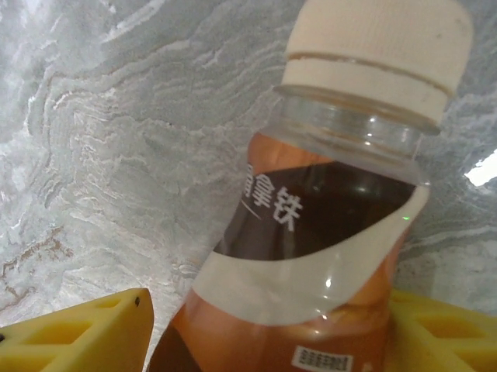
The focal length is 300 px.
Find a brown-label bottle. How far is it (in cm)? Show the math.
Pixel: (289, 294)
Endpoints: (210, 254), (388, 311)
Size in pixels = sqrt((388 - 210)^2 + (311 - 254)^2) = 187 px
Real size: about 4.1 cm
Depth = focal length * real size / size in pixels = 300 * 4.1 / 187 = 6.6 cm
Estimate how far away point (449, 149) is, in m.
0.07
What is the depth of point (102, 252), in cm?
12.4
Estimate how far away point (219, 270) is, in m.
0.07
